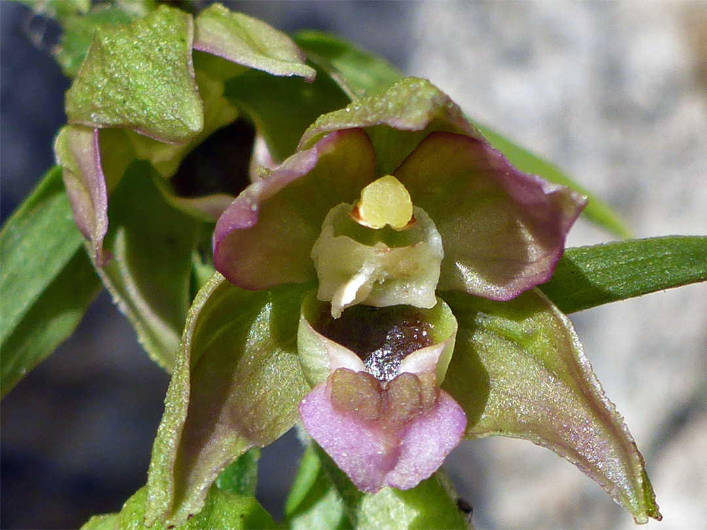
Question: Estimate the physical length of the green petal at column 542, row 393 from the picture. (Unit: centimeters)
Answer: It's 1.1 cm long.

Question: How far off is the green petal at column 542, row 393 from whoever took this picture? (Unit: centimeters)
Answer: About 4.7 cm from the camera.

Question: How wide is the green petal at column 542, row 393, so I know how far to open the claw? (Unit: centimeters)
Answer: Approximately 0.5 cm.

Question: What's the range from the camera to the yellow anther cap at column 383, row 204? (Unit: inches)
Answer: Roughly 1.8 in from the viewpoint.

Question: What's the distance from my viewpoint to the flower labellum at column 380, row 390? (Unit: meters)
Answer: Around 0.045 m.

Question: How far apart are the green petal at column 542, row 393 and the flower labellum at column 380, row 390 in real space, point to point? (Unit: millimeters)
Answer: I get 6 mm.

